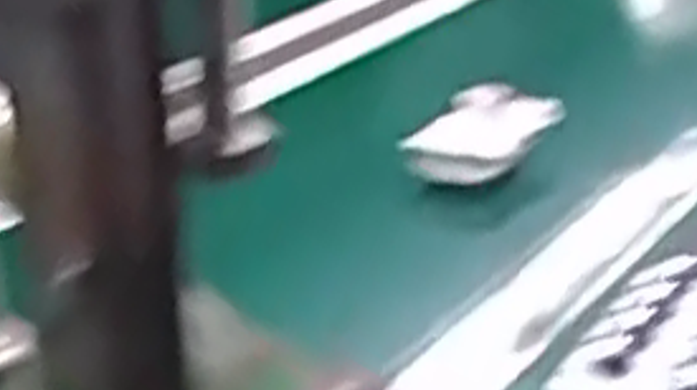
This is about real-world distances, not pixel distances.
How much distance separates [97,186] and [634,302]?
598 millimetres

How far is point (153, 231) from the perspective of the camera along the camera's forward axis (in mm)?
186

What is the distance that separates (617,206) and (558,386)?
0.734m

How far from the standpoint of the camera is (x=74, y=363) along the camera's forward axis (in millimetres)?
193

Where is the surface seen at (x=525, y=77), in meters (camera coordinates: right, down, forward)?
(0.234, -0.156, 1.953)

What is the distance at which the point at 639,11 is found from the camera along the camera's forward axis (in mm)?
1825

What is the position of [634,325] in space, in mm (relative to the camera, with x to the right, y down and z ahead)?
(144, 65, 740)

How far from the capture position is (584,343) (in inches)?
28.83

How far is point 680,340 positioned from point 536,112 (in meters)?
0.289

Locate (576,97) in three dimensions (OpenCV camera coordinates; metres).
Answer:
(0.307, -0.131, 1.991)

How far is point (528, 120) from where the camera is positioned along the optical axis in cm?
96.8

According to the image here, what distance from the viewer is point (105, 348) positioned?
0.192 m

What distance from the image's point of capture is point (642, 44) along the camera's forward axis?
6.178ft

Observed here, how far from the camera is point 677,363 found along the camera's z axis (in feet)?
2.287

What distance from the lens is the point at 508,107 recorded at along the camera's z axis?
0.971 m
